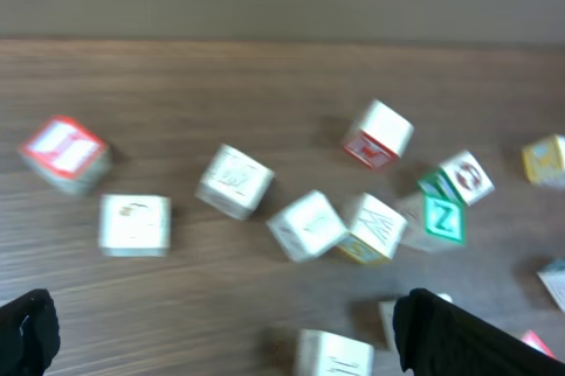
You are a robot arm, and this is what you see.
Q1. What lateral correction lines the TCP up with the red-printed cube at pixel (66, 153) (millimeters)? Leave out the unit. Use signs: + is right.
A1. -95

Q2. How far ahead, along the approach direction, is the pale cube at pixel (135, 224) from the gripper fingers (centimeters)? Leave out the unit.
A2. 10.8

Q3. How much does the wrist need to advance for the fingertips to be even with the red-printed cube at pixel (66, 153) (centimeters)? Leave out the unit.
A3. 13.0

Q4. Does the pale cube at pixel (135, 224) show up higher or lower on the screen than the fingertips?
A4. higher

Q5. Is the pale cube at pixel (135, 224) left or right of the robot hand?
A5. left

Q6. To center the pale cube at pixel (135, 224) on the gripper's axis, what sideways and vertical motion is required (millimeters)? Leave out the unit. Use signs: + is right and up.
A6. (-54, -46)

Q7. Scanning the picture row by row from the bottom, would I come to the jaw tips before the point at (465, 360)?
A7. no

